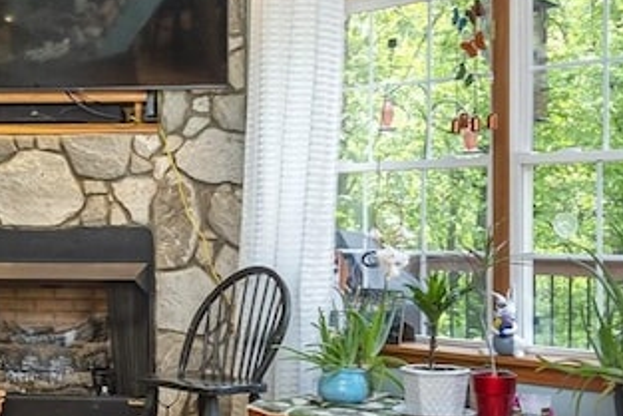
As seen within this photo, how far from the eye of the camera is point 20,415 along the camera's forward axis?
484 cm

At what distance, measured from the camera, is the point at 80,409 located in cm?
483

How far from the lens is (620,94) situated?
12.2 ft

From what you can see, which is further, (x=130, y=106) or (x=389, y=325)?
(x=130, y=106)

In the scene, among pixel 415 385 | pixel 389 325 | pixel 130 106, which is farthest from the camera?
pixel 130 106

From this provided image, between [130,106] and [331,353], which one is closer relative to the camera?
[331,353]

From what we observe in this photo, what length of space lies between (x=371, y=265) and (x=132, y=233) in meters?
1.08

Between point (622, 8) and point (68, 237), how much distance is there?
2.49 metres

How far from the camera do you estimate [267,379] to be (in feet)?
15.1

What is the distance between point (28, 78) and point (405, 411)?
2294 millimetres

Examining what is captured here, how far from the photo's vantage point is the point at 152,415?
4.19 meters

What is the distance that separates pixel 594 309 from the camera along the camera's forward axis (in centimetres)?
368

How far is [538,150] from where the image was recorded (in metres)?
3.94

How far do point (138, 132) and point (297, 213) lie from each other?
0.86m

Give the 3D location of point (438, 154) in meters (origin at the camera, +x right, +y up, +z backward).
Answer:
(0.49, 0.21, -4.28)

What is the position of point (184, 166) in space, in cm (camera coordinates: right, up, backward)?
(-55, 18, -484)

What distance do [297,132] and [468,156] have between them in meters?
0.72

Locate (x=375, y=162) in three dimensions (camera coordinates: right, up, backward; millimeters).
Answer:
(258, 185, -4506)

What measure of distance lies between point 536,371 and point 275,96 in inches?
61.7

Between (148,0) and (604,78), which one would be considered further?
(148,0)

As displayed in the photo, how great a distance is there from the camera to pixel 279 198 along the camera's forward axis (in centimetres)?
451

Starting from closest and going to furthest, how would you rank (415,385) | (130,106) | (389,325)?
(415,385), (389,325), (130,106)

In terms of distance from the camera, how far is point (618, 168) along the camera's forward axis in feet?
12.2
